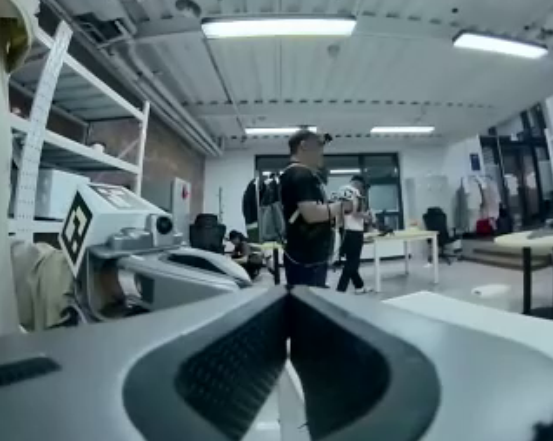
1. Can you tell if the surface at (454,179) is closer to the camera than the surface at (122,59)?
nope
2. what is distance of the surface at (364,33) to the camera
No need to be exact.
roughly 1.9 m
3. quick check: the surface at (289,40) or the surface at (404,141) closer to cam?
the surface at (289,40)
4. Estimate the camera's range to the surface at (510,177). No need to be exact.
roughly 4.4 m
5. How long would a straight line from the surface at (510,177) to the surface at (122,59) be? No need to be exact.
roughly 6.9 m
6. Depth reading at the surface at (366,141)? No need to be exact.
roughly 4.5 m
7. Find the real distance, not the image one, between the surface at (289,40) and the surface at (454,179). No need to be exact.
roughly 4.2 m
